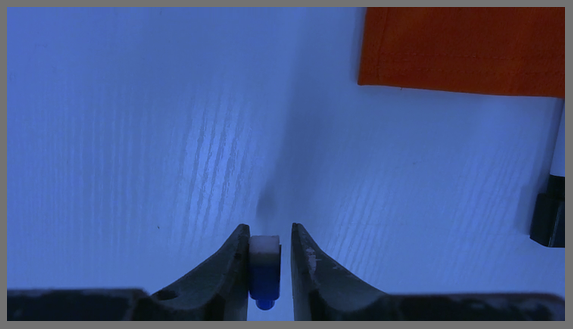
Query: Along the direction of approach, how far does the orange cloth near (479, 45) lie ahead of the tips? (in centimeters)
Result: Around 5.2 cm.
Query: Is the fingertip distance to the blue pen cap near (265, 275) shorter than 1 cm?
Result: No.
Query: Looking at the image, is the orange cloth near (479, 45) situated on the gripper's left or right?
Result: Right.
